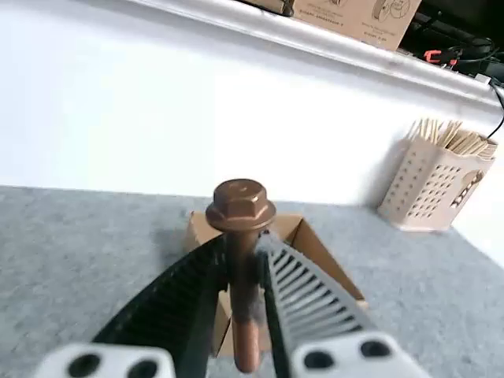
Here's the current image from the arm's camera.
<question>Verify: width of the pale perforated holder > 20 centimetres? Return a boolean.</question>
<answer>false</answer>
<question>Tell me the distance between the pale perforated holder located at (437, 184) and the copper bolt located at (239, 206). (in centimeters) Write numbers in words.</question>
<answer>fifty-seven centimetres</answer>
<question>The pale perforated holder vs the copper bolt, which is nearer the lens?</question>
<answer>the copper bolt</answer>
